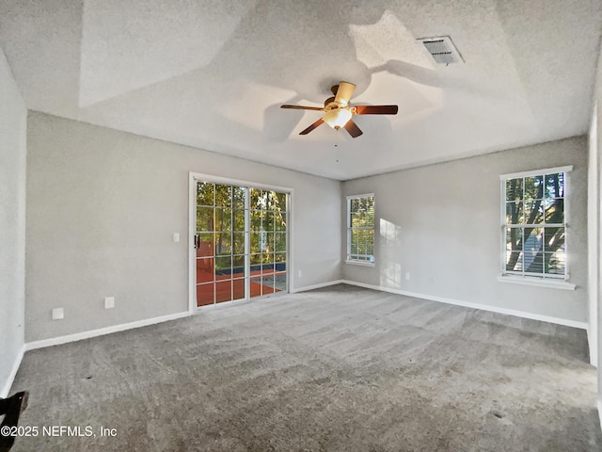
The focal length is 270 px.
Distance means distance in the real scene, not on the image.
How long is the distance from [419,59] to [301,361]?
115 inches

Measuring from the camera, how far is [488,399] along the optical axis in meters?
2.14

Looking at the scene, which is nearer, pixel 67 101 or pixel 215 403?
pixel 215 403

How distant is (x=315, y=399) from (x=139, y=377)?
5.23ft

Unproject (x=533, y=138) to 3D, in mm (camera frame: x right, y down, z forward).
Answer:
(3299, -1233, 3844)

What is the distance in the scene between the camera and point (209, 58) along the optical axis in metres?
2.19

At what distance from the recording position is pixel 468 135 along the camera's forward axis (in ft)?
12.3

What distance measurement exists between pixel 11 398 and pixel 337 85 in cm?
292

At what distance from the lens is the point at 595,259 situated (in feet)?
8.62

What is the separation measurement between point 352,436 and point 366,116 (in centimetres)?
314

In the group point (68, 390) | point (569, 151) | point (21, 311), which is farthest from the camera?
point (569, 151)

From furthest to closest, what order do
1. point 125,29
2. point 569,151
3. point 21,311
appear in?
point 569,151
point 21,311
point 125,29

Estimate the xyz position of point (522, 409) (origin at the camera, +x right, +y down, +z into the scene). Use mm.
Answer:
(1657, 1369, 2029)

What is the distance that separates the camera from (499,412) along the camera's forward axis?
198cm

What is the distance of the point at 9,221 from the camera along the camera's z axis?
7.60 feet

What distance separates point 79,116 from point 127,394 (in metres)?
3.07

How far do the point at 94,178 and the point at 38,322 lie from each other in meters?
1.75

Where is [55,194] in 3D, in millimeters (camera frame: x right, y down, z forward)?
(-2860, -368, 3166)

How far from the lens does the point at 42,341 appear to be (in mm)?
3035

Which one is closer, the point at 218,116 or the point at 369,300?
the point at 218,116

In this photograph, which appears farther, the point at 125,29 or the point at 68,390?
the point at 68,390

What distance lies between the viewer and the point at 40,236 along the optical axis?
3.07 metres

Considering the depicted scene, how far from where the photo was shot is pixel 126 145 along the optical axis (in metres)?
3.68
